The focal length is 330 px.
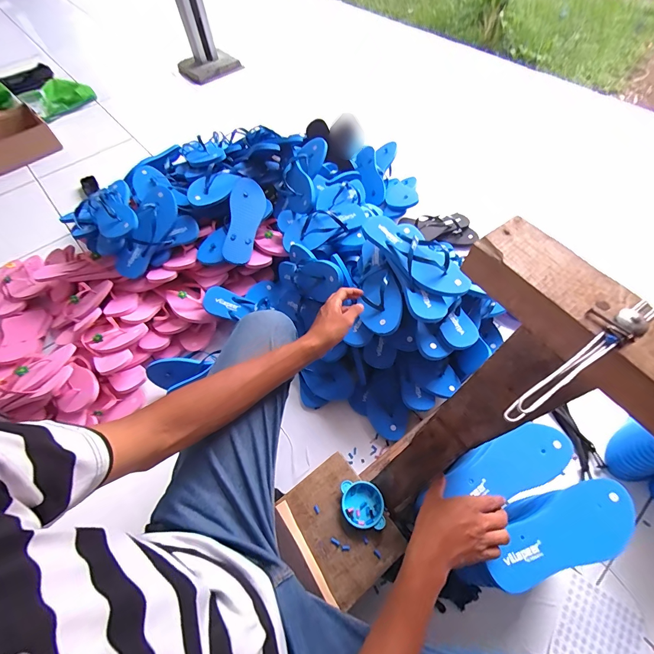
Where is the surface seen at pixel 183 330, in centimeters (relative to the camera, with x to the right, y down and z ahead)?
(-34.9, 0.8, 81.1)

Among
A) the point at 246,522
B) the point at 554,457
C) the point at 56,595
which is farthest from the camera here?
the point at 554,457

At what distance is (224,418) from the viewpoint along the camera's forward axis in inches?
17.69

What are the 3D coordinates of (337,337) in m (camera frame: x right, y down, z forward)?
(0.016, 0.017, 0.530)

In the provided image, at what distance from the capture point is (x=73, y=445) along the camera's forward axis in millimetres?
291

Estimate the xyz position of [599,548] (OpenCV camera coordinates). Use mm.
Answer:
(381, 309, 468)

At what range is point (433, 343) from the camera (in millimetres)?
665

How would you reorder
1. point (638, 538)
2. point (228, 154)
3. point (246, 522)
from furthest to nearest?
1. point (228, 154)
2. point (638, 538)
3. point (246, 522)

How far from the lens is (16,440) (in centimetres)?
25.0

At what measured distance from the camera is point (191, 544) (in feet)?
1.314

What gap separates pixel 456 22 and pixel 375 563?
2820 millimetres

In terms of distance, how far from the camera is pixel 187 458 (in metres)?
0.478

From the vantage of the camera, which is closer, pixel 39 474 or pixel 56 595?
pixel 56 595

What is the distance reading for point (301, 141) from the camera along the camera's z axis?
924 millimetres

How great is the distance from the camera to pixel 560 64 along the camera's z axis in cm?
202.4

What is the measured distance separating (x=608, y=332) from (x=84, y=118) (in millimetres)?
1885

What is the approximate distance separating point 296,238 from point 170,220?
0.996 ft

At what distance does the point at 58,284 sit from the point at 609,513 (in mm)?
1246

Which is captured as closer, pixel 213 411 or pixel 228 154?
pixel 213 411

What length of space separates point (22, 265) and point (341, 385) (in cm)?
94.3

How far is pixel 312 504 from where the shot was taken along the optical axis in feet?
1.946

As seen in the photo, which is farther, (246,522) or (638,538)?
(638,538)

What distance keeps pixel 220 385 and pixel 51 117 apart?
63.37 inches
